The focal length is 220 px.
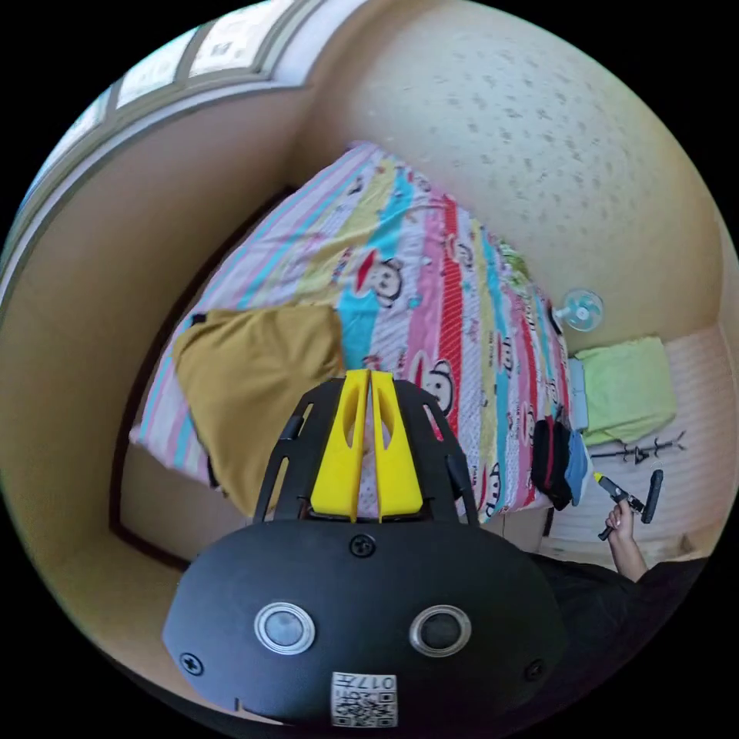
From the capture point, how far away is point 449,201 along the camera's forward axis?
1009 mm

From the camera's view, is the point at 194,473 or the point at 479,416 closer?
the point at 194,473

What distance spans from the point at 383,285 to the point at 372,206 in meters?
0.377

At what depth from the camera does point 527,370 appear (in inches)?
36.97

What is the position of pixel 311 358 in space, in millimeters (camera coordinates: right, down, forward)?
(-112, -34, 382)

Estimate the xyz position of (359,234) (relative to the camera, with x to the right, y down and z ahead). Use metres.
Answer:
(-0.043, -0.434, 0.579)

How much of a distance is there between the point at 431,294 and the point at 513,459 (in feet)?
2.464

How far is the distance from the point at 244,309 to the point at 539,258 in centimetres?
184.7

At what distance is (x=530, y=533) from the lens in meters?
1.626

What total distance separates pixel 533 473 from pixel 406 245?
114.2 cm

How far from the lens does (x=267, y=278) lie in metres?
0.428

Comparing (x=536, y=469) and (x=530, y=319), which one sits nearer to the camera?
(x=536, y=469)

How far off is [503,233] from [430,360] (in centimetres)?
129.8

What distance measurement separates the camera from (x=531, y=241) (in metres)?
1.098

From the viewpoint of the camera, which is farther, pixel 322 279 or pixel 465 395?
pixel 465 395

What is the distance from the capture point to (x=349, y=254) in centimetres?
55.2

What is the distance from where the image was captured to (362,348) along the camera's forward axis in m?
0.518

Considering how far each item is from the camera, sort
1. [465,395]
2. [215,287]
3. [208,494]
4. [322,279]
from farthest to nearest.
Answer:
[208,494] > [465,395] > [322,279] > [215,287]

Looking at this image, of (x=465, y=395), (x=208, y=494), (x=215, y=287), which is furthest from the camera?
(x=208, y=494)

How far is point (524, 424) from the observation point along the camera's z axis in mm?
851

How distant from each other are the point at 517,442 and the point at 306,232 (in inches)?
43.65

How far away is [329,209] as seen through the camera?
561 millimetres

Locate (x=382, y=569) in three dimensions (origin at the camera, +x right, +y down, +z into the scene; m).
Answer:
(0.002, 0.047, 0.041)
